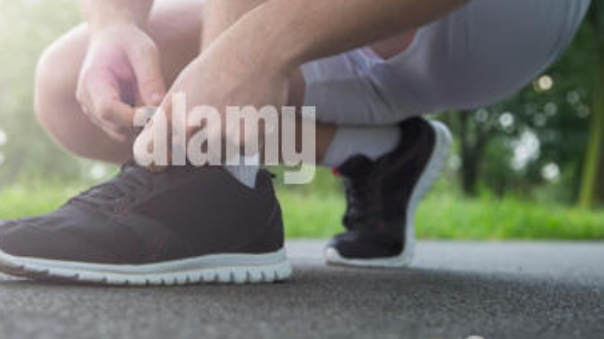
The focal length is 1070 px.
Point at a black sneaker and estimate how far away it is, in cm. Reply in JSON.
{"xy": [151, 233], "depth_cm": 100.3}
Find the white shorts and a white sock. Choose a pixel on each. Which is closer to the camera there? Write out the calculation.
White shorts: at (468, 41), depth ≈ 120.0 cm
White sock: at (361, 144), depth ≈ 134.7 cm
Depths: 120.0 < 134.7
Closer: white shorts
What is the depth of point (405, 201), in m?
1.347
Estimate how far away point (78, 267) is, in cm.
97.4
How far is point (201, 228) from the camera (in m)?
1.031
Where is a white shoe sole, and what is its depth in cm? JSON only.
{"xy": [142, 274], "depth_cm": 99.7}
